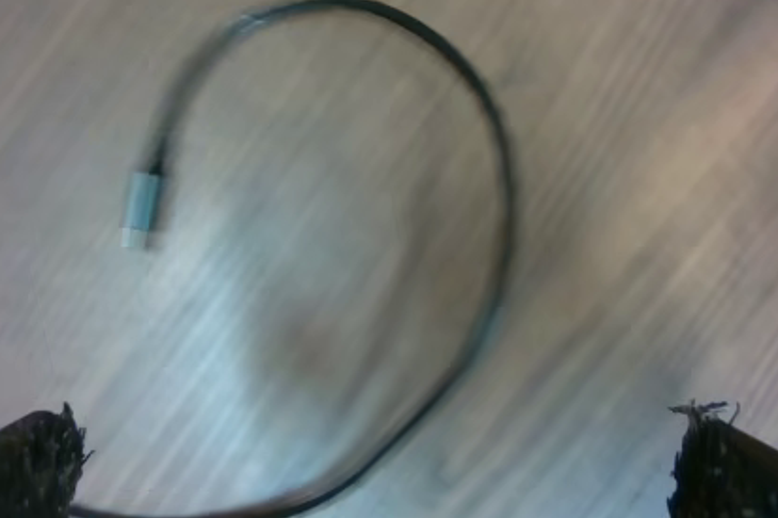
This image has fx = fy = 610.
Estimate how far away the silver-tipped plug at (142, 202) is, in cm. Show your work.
Real size: about 2.8 cm
Edge pixels: (135, 246), (147, 172)
Apparent size = sqrt((147 - 135)^2 + (246 - 172)^2) = 75 px
Depth = focal length * real size / apparent size = 610 * 2.8 / 75 = 22.8 cm
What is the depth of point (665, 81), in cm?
23.7
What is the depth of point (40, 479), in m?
0.084
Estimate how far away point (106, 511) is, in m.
0.221
